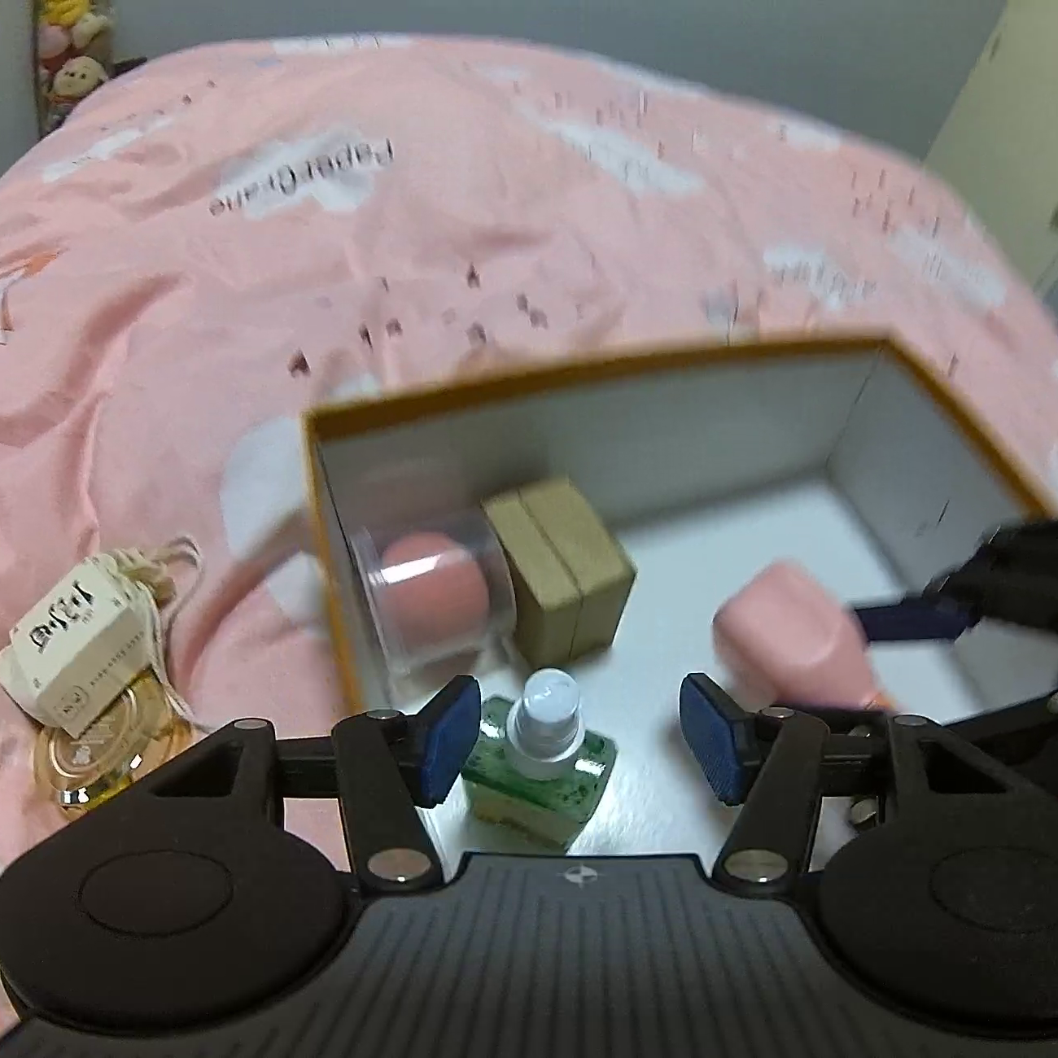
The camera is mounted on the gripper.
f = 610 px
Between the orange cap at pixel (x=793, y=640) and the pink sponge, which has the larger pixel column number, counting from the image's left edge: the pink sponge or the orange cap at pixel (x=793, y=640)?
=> the orange cap
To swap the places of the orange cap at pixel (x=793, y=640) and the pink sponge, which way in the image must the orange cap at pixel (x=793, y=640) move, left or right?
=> left
